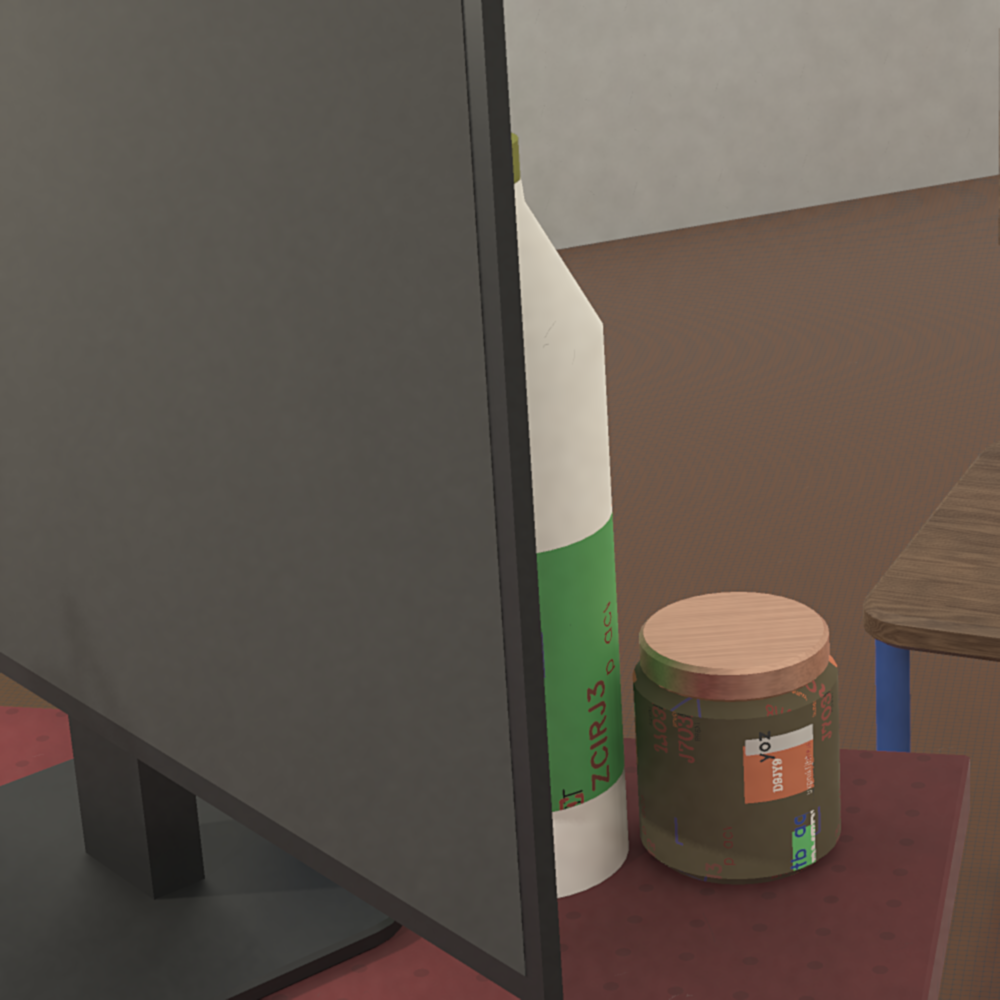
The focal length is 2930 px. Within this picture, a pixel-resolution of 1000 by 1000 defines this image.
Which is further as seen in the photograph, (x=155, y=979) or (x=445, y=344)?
(x=155, y=979)

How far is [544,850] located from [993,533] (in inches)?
63.33

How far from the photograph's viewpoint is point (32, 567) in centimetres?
118.5

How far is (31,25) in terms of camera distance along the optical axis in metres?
1.06

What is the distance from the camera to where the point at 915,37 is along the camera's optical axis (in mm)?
4940

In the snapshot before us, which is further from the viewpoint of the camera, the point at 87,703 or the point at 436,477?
the point at 87,703

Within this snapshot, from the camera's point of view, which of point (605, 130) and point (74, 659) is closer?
point (74, 659)

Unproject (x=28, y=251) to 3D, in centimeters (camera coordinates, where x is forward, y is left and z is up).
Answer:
(110.9, 17.8, 9.4)

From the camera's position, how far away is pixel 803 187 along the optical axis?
496.3cm

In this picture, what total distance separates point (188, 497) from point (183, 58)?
0.17 m

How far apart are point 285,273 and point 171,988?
1.058 ft

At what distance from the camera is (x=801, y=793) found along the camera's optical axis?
1.19 metres

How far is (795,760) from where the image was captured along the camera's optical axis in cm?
118.6

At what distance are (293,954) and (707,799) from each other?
0.585 feet

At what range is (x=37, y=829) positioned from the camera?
1268mm

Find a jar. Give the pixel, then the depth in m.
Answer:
(737, 737), 1.176 m

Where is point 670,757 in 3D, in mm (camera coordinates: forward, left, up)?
(1192, -69, -105)

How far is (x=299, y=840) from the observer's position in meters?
1.07
